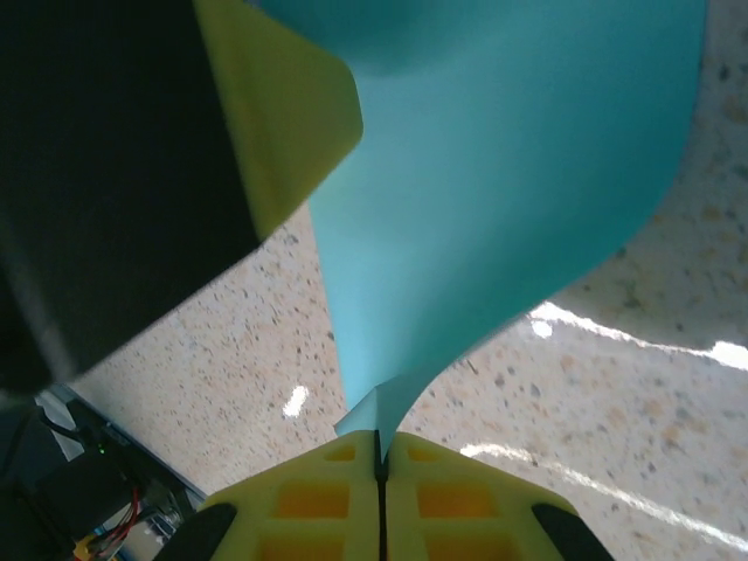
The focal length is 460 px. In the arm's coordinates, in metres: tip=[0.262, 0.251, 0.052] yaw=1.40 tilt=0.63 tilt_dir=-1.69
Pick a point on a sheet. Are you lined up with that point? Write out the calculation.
Sheet: at (503, 199)
Where the gripper would land if lowered vertically: (479, 347)
Error right in the image ≈ 0.002 m
Error up in the image ≈ 0.043 m
Image right, in the arm's axes = (cos(yaw), sin(yaw)) = (cos(1.40), sin(1.40)) = (0.170, 0.985)
Image up, in the arm's axes = (-sin(yaw), cos(yaw)) = (-0.985, 0.170)
Move = error right × image right + error up × image up = 0.002 × (0.170, 0.985) + 0.043 × (-0.985, 0.170) = (-0.042, 0.009) m
Goal = tip + move = (0.262, 0.251) + (-0.042, 0.009) = (0.220, 0.260) m
Length of the move = √((-0.042)² + 0.009²) = 0.043 m
Lined up (within 0.02 m)? 0.043 ≥ 0.02, so no
